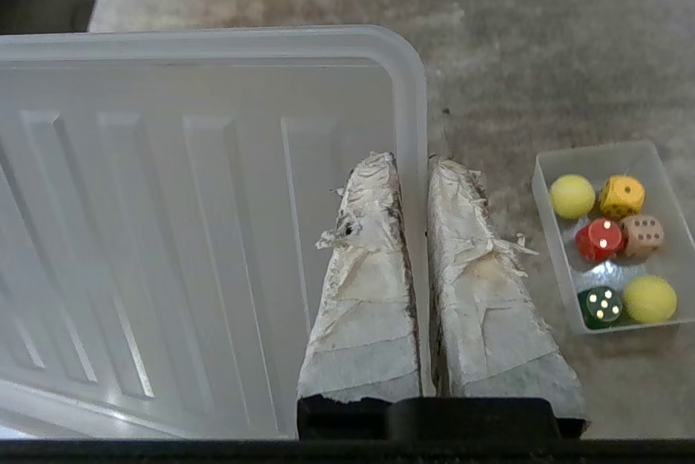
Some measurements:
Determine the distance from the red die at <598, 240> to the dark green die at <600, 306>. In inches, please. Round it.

4 inches

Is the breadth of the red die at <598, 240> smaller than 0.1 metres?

Yes

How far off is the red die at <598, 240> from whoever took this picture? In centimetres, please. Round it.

68 centimetres

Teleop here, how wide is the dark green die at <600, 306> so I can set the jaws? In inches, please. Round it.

2 inches

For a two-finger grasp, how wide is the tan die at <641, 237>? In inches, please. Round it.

2 inches

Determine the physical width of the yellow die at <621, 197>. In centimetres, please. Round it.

6 centimetres

